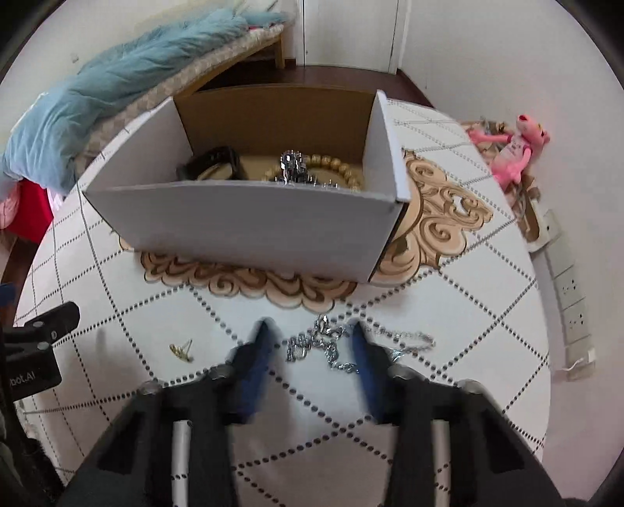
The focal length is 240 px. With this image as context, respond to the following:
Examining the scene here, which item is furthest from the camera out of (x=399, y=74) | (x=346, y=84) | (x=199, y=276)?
(x=399, y=74)

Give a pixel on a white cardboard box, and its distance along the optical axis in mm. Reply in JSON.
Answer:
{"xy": [242, 226], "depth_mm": 109}

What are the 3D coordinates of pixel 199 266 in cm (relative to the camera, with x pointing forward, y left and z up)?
(14.9, 7.3, -0.1)

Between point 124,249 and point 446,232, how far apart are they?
258 mm

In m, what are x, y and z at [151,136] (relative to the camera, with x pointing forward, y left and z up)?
(0.140, 0.127, 0.102)

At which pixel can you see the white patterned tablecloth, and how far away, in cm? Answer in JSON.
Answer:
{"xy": [468, 312], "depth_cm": 13.2}

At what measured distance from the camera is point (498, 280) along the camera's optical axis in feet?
0.469

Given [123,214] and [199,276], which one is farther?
[199,276]

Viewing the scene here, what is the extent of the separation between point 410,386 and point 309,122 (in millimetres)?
188

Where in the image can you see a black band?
[211,164]

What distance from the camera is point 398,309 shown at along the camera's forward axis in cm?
13.5

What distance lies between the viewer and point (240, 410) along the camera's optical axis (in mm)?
65

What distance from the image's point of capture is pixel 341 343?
12.6 centimetres

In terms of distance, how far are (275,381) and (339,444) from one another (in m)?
0.049

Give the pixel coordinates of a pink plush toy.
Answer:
(515,148)

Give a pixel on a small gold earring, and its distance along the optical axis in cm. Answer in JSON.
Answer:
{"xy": [181, 350], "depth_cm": 12.1}

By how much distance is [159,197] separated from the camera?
0.307 feet

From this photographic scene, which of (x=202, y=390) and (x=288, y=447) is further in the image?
(x=288, y=447)

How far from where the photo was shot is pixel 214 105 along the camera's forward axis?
0.158 m

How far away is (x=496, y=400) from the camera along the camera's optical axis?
0.332ft

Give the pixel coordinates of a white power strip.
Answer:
[566, 281]

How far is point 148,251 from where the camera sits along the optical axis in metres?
0.153

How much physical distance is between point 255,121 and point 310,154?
5.6 cm
